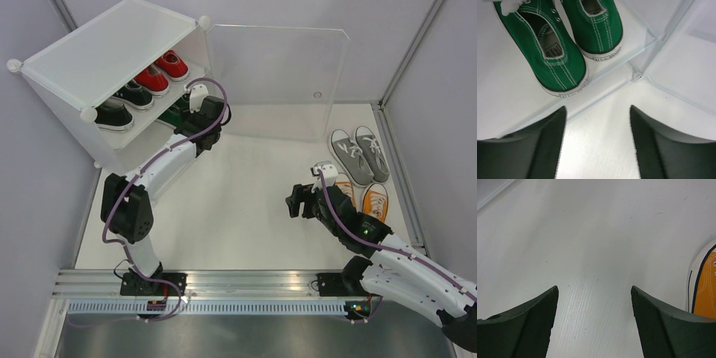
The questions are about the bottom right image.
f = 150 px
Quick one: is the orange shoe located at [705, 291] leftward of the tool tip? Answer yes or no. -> no
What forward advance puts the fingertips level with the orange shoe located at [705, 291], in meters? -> approximately 0.044 meters
